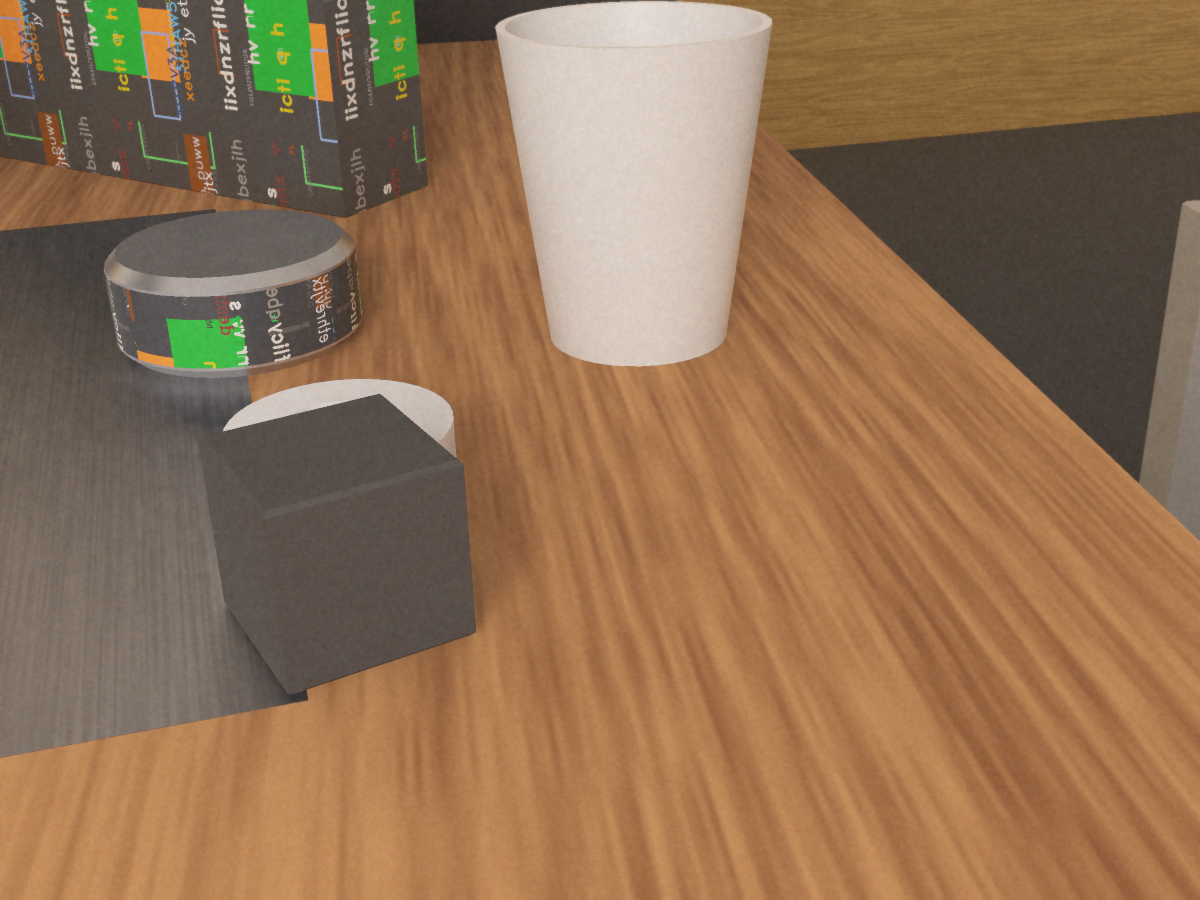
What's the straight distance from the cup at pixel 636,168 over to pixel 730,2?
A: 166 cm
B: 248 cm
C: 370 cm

C

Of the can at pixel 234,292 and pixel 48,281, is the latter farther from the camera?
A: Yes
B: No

A

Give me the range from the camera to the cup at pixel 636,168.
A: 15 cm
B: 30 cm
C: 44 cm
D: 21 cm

C

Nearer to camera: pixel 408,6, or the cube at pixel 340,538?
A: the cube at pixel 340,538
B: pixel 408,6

A

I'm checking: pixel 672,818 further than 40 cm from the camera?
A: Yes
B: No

B

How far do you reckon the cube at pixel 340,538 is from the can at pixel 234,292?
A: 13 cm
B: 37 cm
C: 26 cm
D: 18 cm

D

